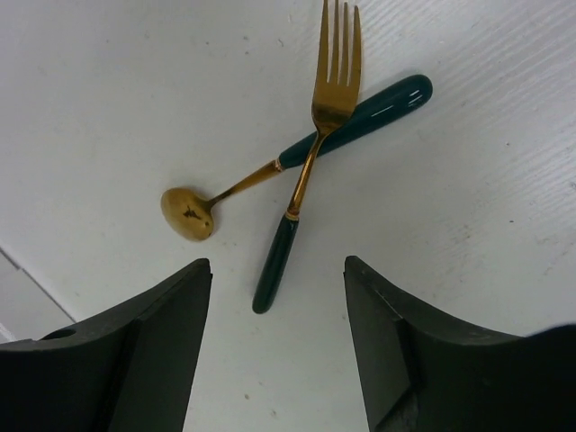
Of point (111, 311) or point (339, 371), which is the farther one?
point (339, 371)

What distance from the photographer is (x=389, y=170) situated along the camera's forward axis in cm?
18.9

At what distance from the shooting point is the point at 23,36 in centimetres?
22.1

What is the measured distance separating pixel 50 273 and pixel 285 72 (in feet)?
0.886

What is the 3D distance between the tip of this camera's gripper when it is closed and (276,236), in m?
0.065

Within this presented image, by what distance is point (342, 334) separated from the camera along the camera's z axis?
243 millimetres

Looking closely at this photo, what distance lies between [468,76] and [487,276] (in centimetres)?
10.8

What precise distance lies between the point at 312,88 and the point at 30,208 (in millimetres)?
248

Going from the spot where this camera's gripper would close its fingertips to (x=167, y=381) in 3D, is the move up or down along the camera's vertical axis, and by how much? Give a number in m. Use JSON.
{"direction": "down", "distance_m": 0.026}

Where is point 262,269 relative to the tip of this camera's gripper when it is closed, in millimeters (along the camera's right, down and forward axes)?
(-13, 15, 91)

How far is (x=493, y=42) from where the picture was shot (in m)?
0.154

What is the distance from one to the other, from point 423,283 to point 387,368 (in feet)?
0.447

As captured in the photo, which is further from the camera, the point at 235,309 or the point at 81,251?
the point at 81,251

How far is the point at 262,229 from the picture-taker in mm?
227

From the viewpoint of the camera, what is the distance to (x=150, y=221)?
251 millimetres

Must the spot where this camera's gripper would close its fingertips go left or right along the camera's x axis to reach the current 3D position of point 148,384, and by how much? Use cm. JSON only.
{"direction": "left", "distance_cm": 2.9}

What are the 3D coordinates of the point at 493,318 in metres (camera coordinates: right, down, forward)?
(0.120, 0.058, 0.207)

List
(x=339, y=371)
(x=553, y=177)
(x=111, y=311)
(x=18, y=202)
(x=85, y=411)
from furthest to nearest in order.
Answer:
1. (x=18, y=202)
2. (x=339, y=371)
3. (x=553, y=177)
4. (x=111, y=311)
5. (x=85, y=411)

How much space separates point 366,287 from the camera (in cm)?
10.6

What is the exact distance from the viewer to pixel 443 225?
0.193 metres

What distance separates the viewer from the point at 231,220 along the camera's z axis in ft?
0.756

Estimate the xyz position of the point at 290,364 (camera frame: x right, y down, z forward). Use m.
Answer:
(0.000, 0.110, 0.268)

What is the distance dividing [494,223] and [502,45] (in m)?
0.086

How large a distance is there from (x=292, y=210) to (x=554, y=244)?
0.451ft

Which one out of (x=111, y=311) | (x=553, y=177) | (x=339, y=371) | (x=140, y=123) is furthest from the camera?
(x=339, y=371)

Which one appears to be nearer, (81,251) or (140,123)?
(140,123)

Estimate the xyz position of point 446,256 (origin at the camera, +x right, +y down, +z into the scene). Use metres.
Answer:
(0.088, 0.021, 0.199)
